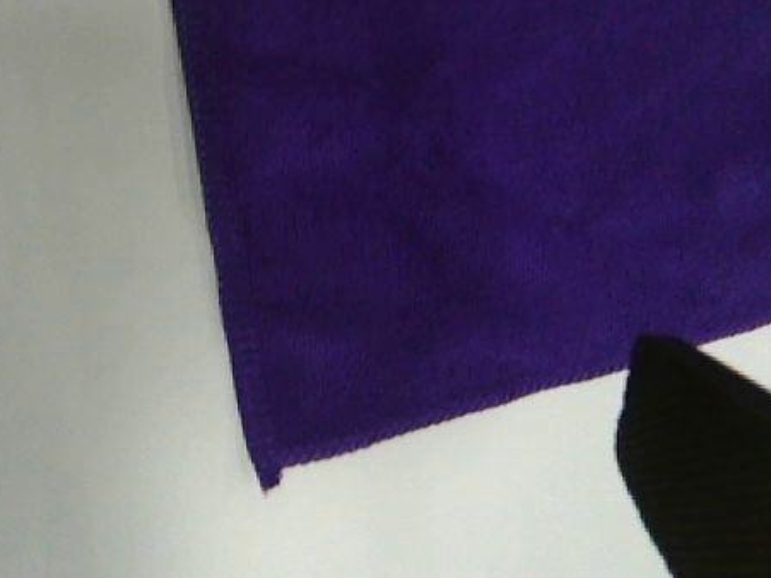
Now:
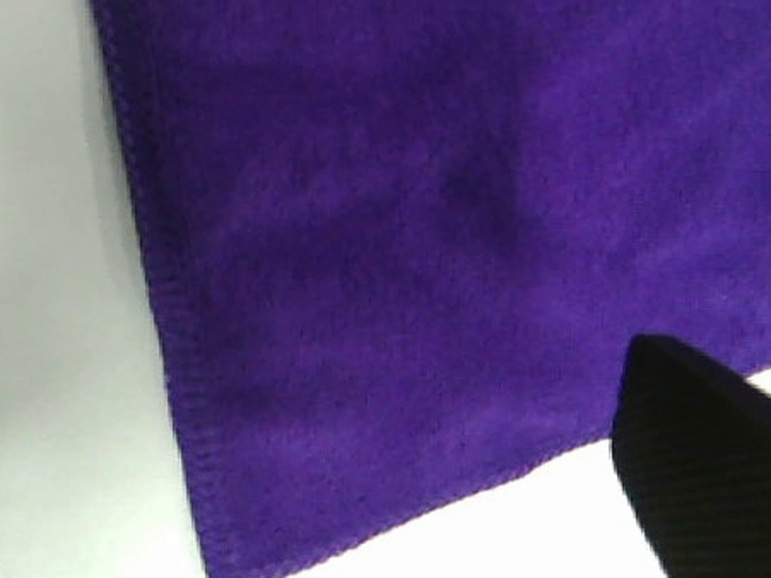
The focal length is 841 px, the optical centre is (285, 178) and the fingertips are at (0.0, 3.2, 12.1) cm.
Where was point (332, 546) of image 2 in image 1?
[347, 441]
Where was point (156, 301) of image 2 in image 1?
[212, 224]
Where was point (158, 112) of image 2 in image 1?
[215, 83]
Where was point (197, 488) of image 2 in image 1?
[241, 377]
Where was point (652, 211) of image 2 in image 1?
[601, 188]
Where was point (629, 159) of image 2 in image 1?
[578, 145]
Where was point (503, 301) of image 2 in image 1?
[479, 251]
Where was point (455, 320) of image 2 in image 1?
[441, 263]
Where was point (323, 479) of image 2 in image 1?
[339, 383]
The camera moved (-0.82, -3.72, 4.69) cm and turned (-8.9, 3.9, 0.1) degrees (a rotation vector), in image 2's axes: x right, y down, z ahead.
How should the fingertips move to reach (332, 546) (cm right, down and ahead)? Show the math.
Same point in image 1: (347, 441)
Lens distortion: small
With the camera's turn undone = (347, 441) rotated by (8.9, -3.9, -0.1) degrees = (289, 303)
Parallax in y = 303 - 546 = -243 px
Pixels from centre = 303 - 178 = 125 px
Depth = (focal length * move down - pixels from centre * move ahead) / parallax = (841 * (-3.72) - 125 * 4.69) / (-243) = (-3128.52 - 586.25) / (-243) = -3714.77 / (-243) = 15.3 cm
Right of the camera = (x - centre x) * depth / focal length = (332 - 285) * 15.3 / 841 = 0.9 cm
Down from the camera = (y - centre y) * depth / focal length = (546 - 178) * 15.3 / 841 = 6.7 cm
Offset = (right, down, depth) - fingertips = (0.9, 6.7, 15.3) - (0.0, 3.2, 12.1) = (0.9, 3.5, 3.2) cm
Would the fingertips close on that exact spot? no
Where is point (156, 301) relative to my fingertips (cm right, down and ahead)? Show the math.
Same point in image 1: (212, 224)
Lens distortion: small
With the camera's turn undone = (212, 224) rotated by (8.9, -3.9, -0.1) degrees = (153, 93)
Parallax in y = 93 - 301 = -208 px
Pixels from centre = 93 - 178 = -85 px
Depth = (focal length * move down - pixels from centre * move ahead) / parallax = (841 * (-3.72) - (-85) * 4.69) / (-208) = (-3128.52 - (-398.65)) / (-208) = -2729.87 / (-208) = 13.1 cm
Right of the camera = (x - centre x) * depth / focal length = (156 - 285) * 13.1 / 841 = -2.0 cm
Down from the camera = (y - centre y) * depth / focal length = (301 - 178) * 13.1 / 841 = 1.9 cm
Offset = (right, down, depth) - fingertips = (-2.0, 1.9, 13.1) - (0.0, 3.2, 12.1) = (-2.0, -1.3, 1.0) cm
Would the fingertips close on that exact spot? maybe
